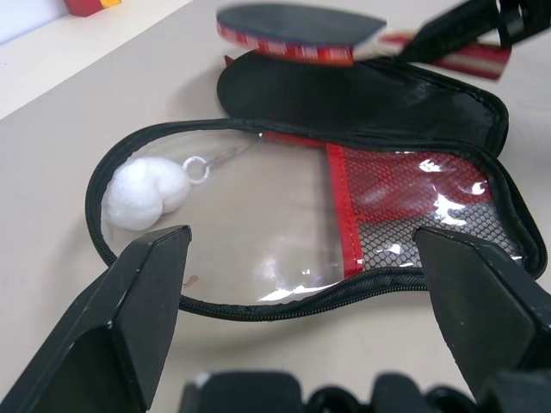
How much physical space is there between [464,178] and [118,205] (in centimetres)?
21.6

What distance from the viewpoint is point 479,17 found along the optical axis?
22.6 centimetres

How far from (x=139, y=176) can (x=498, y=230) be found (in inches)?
8.27

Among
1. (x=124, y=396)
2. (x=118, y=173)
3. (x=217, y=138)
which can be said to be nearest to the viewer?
(x=124, y=396)

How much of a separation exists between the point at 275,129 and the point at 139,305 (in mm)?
211

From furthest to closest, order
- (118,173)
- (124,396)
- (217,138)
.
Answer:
(217,138), (118,173), (124,396)

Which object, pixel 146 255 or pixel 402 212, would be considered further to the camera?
pixel 402 212

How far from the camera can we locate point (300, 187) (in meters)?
0.24

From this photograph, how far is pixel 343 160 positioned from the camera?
23.8 centimetres

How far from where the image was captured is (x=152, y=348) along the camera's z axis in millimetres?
72

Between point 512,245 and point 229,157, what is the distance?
0.19 meters

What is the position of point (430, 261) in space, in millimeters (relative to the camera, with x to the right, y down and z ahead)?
(44, 16, 97)

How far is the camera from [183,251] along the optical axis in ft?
0.33

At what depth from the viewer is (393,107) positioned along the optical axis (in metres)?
0.30

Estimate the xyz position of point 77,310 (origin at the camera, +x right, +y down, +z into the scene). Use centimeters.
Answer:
(-3.7, 1.9, 6.2)

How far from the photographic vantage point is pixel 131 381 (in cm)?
6.4

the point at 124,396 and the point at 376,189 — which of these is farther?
the point at 376,189

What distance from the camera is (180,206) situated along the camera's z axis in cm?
22.9

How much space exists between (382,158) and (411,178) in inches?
0.97

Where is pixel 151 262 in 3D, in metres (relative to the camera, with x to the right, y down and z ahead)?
(-0.027, 0.012, 0.074)

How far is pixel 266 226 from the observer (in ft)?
0.73

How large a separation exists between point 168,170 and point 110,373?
156 mm

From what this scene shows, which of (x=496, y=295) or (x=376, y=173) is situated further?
(x=376, y=173)
